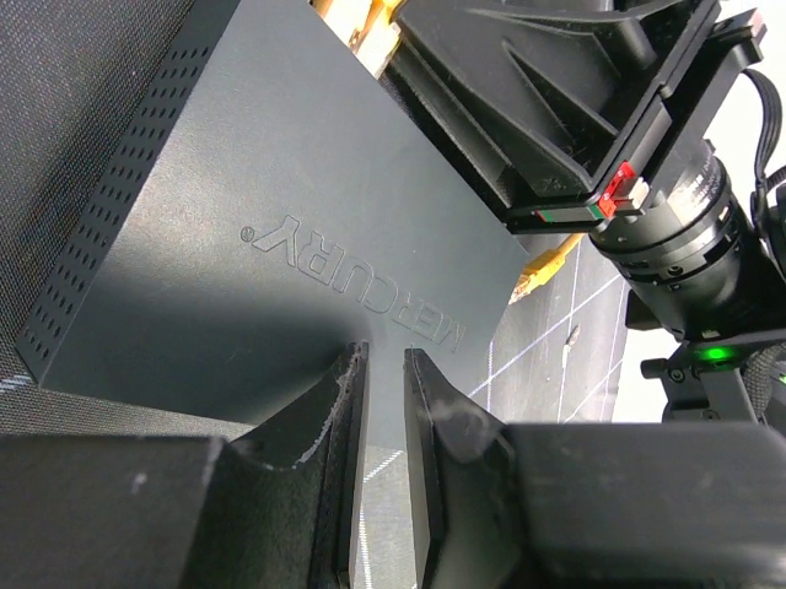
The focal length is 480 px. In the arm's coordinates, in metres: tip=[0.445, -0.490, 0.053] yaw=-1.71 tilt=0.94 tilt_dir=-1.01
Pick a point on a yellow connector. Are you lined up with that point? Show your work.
Yellow connector: at (547, 264)
Where the gripper would land if lowered straight down: (367, 349)
Offset right in the picture ≈ 0.137 m
Offset up in the picture ≈ 0.000 m
Picture right, in the arm's axes = (cos(yaw), sin(yaw)) = (cos(-1.71), sin(-1.71)) = (-0.139, -0.990)
Picture up, in the arm's axes = (-sin(yaw), cos(yaw)) = (0.990, -0.139)
Move = offset right × picture right + offset up × picture up = 0.137 × (-0.139, -0.990) + 0.000 × (0.990, -0.139) = (-0.019, -0.136) m
Target = tip + move = (0.445, -0.490) + (-0.019, -0.136) = (0.426, -0.626) m
Distance to move = √((-0.019)² + (-0.136)²) = 0.137 m
Lined up (within 0.02 m)? 0.137 ≥ 0.02, so no
